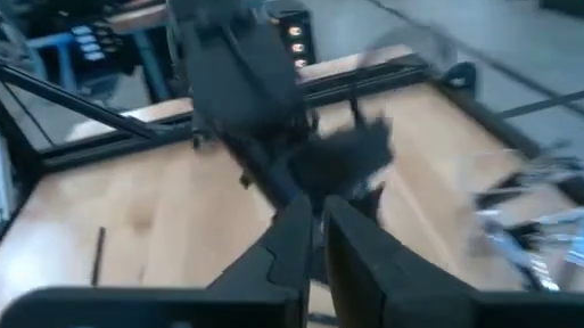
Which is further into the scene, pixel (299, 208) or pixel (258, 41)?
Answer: pixel (258, 41)
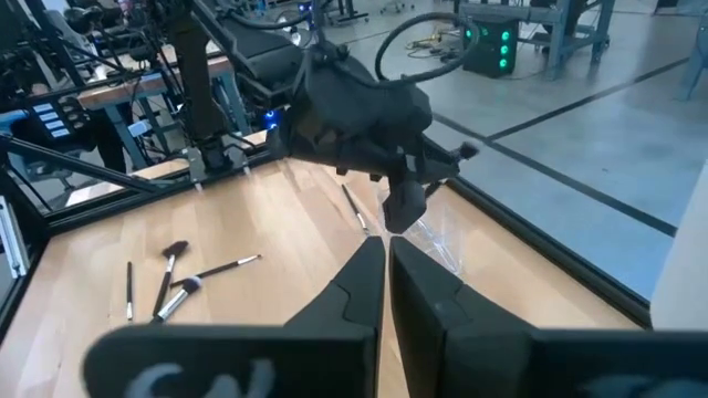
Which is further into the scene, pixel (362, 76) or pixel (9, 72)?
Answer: pixel (9, 72)
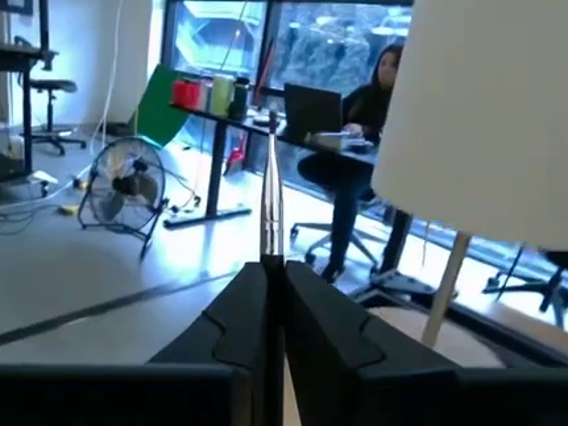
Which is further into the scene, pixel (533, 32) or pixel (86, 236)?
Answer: pixel (86, 236)
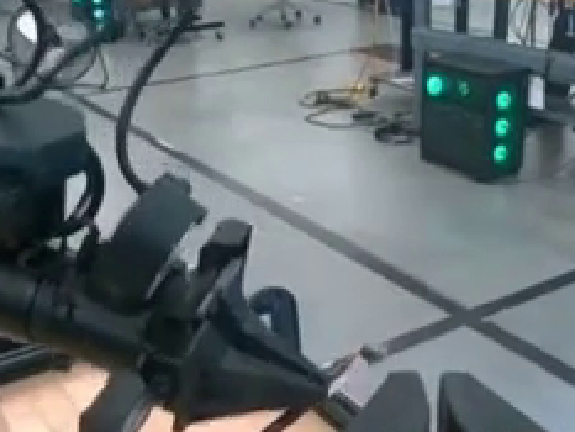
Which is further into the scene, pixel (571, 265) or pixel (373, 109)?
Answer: pixel (373, 109)
